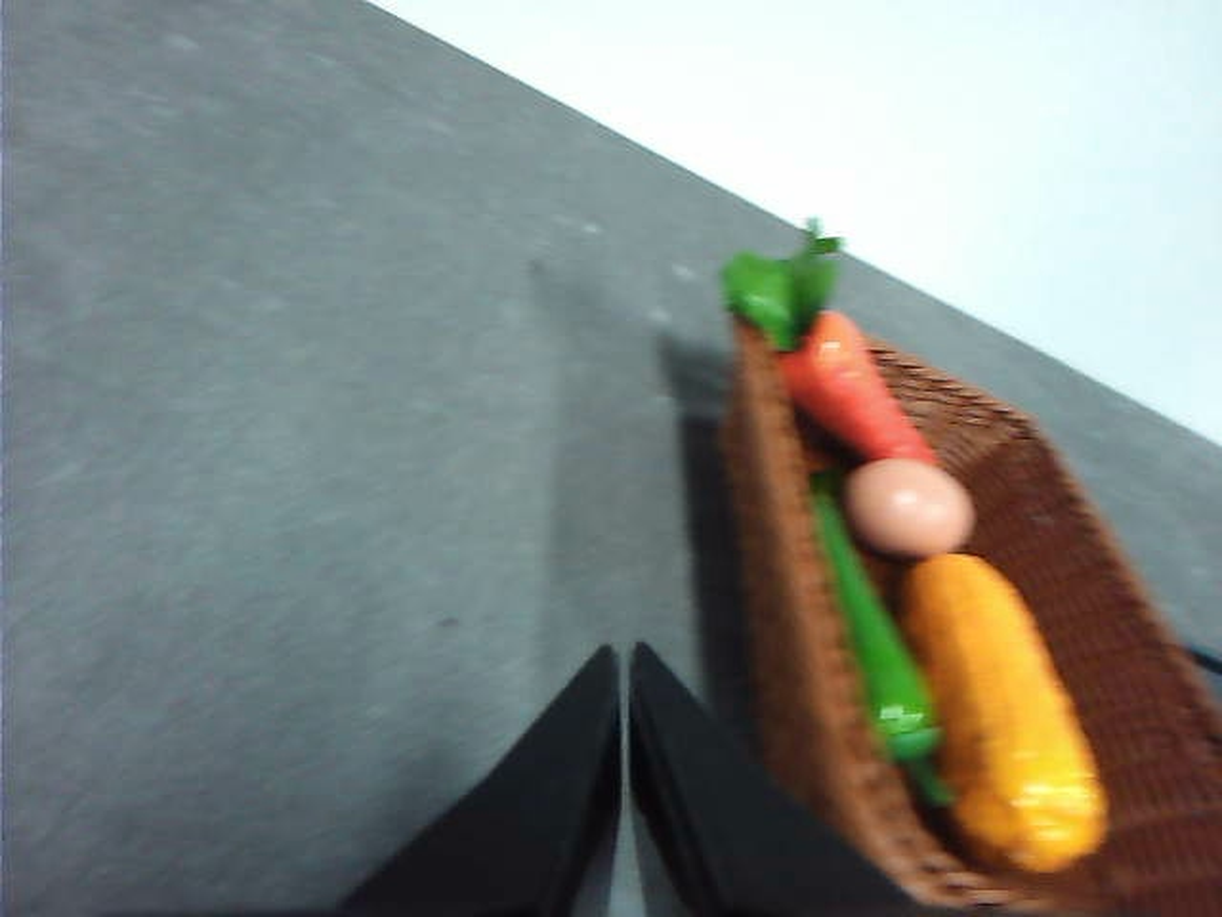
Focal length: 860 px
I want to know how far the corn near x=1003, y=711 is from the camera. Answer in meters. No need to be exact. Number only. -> 0.28
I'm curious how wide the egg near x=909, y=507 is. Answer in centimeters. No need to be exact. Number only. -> 6
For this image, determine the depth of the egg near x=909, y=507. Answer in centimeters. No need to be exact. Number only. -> 37
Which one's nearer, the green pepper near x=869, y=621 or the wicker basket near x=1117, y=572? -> green pepper
